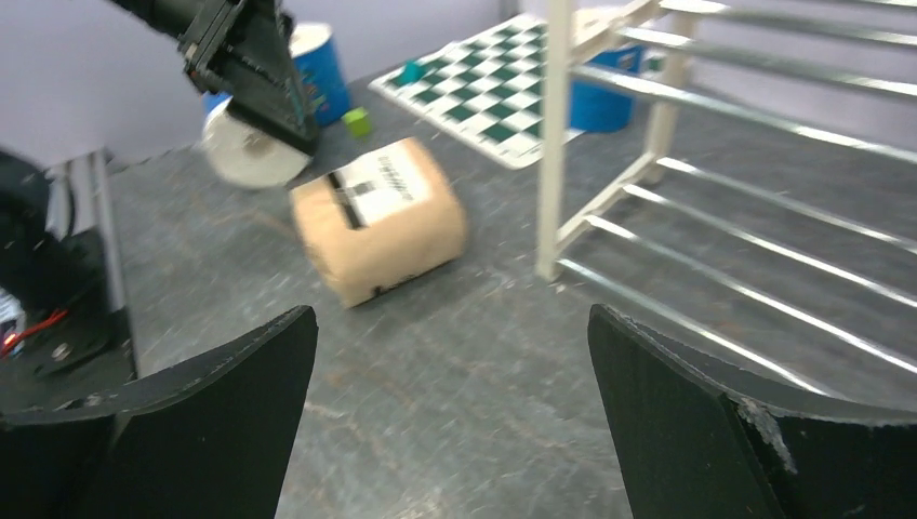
Prompt: Is the measured width of the tan roll at <376, 213> below 18cm? Answer yes or no.
Response: Yes.

Prompt: Would a person carrying the blue-wrapped paper towel roll at <600, 105> over to the tan roll at <376, 213> have to move it toward the right or the left side of the photo?
Response: Left.

Prompt: Considering the location of the tan roll at <376, 213>, what displacement along the camera's left/right, up/down and forward/back would the small green cube at <355, 118> need to reach it? [centimeters]
Response: 6.9cm right, then 14.6cm down, then 24.1cm back.

